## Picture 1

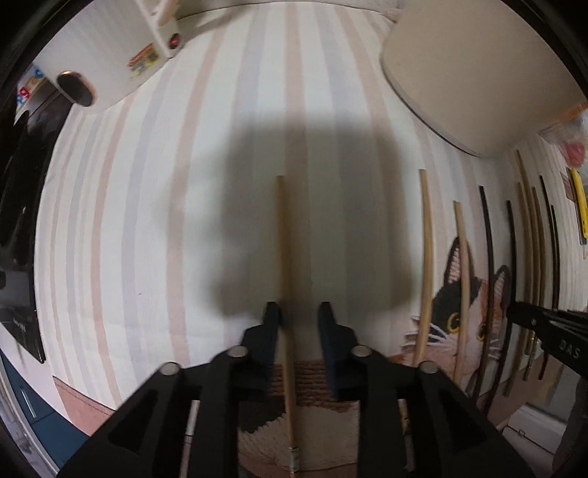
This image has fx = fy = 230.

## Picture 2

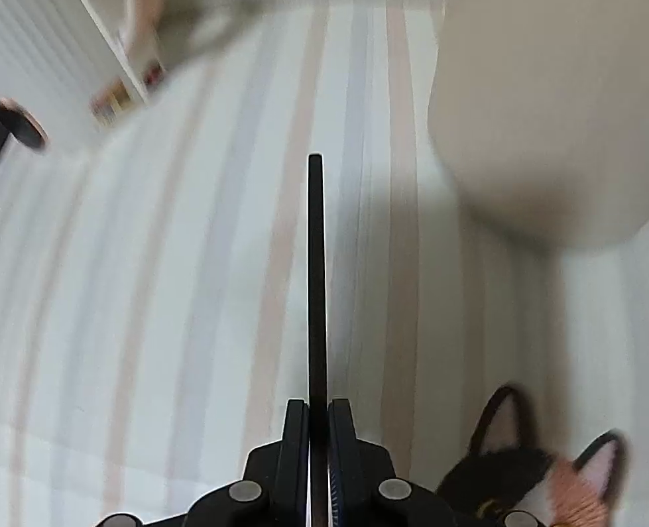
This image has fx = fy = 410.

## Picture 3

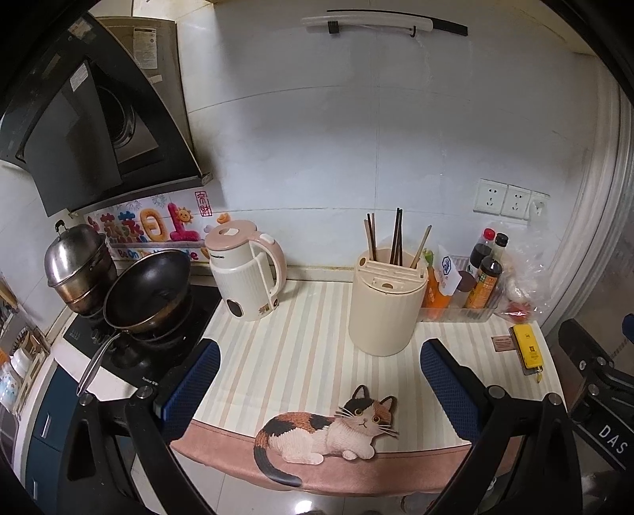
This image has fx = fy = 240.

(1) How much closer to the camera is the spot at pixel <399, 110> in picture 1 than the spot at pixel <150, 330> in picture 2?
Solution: 6.0cm
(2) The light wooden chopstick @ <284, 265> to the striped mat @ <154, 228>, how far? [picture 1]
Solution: Around 8.6cm
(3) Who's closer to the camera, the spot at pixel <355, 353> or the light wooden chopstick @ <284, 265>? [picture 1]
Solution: The spot at pixel <355, 353>
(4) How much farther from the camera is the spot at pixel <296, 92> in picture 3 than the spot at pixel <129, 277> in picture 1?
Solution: 29.1cm
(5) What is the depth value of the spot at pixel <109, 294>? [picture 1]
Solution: Around 11.6cm
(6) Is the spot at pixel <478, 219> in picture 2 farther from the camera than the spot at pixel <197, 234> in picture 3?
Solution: No
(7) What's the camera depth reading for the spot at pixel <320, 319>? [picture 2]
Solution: Around 13.1cm
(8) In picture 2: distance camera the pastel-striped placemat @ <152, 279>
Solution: Around 21.1cm
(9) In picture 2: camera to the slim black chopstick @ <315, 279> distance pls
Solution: Around 13.4cm
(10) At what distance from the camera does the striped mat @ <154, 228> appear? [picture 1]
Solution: Around 12.2cm
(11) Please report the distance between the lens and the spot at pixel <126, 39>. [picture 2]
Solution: Around 21.3cm
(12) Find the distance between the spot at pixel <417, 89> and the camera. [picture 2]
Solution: Around 24.8cm
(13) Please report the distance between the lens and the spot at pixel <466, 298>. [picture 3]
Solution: Around 51.5cm
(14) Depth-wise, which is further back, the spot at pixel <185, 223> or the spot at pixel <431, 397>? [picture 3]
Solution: The spot at pixel <185, 223>
